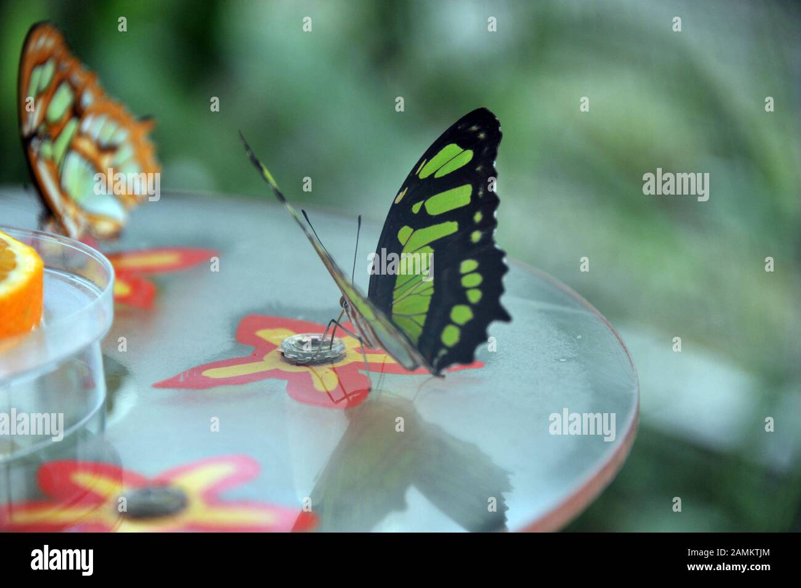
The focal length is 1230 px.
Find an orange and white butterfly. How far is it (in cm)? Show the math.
Location: (80, 139)
Endpoints: (32, 27), (119, 232)
Apparent size = √((119 − 32)² + (232 − 27)²) = 223 px
Real size ≈ 4.9 cm
Depth = focal length × real size ÷ apparent size = 1230 × 4.9 ÷ 223 = 27.0 cm
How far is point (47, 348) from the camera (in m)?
0.180
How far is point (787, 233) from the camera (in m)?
0.343
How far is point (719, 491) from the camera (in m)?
0.338
